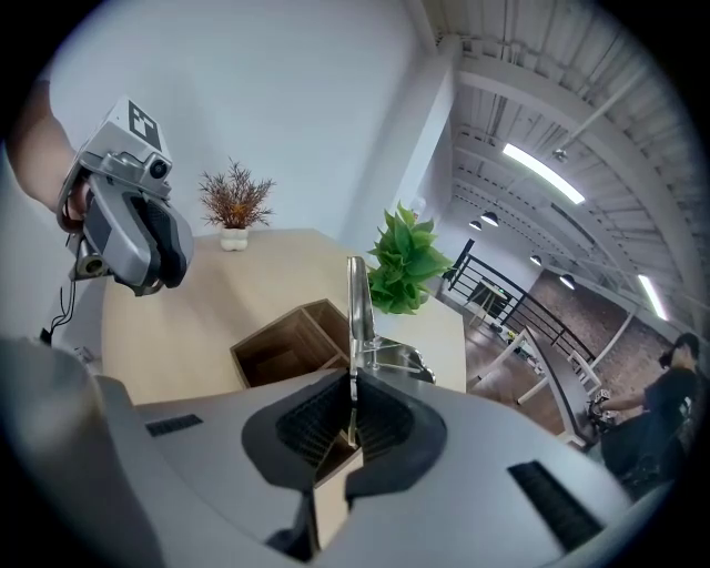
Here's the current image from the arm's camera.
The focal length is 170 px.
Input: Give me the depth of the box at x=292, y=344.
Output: Approx. 27.4 cm.
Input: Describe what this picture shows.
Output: A fisheye view from a gripper holding a shiny metal object over a light wooden table with plants and a wooden box, with a second gripper at the left and a person seated in the background.
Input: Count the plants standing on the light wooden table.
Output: There are two plants on the table.
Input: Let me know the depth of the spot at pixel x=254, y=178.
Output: Approx. 58.5 cm.
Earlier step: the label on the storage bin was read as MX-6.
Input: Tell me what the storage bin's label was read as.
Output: MX-6
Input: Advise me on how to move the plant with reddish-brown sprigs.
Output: Lift it by its white pot, keeping it upright.
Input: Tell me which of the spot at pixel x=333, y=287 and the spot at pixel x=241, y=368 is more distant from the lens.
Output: The spot at pixel x=333, y=287.
